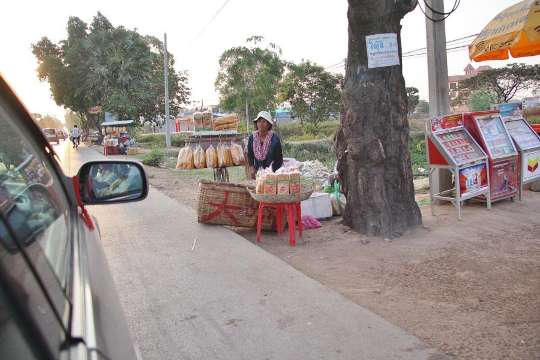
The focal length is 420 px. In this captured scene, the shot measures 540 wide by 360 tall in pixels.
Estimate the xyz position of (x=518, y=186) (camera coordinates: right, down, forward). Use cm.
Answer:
(412, 10, 695)

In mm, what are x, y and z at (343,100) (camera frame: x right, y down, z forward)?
(982, -1062, 5590)

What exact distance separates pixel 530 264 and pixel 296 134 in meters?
33.0

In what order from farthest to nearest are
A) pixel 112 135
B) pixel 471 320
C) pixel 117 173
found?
pixel 112 135, pixel 471 320, pixel 117 173

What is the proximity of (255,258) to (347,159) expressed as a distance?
6.44 ft

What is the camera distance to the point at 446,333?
3.00 metres

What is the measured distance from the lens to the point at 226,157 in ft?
21.7

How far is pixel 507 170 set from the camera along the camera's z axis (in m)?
6.73

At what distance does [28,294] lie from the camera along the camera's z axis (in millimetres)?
755

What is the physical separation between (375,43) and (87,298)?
4.95 metres

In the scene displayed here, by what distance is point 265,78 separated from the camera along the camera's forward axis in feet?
72.6

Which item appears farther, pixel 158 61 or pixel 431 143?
pixel 158 61

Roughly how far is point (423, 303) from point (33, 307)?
3365 millimetres

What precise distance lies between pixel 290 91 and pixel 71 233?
3386 centimetres

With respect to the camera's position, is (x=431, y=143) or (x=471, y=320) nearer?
(x=471, y=320)

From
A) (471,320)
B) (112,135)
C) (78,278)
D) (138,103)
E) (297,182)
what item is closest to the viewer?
(78,278)

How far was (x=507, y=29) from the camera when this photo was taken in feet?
20.7

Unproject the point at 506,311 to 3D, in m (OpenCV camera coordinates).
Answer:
(1.86, 1.04, 3.30)

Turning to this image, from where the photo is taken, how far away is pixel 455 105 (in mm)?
42031

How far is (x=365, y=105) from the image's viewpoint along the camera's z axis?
17.5 feet

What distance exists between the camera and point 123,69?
31.1 meters

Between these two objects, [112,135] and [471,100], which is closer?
[112,135]

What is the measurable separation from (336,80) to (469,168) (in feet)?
95.9
